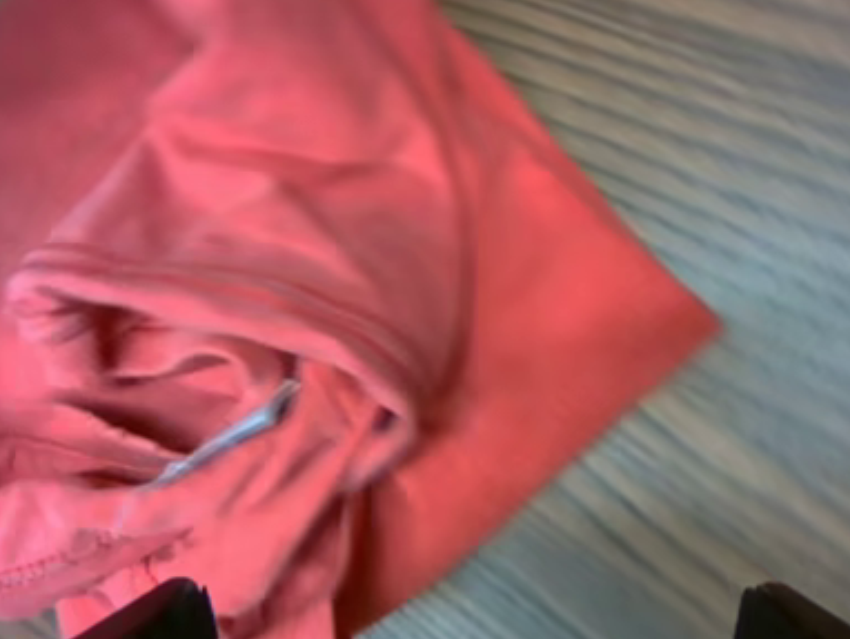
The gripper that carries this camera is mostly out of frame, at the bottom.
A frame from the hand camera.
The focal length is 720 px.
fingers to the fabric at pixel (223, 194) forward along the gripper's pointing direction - 10 centimeters
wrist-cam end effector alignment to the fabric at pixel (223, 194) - 6 centimeters to the left / 3 centimeters up
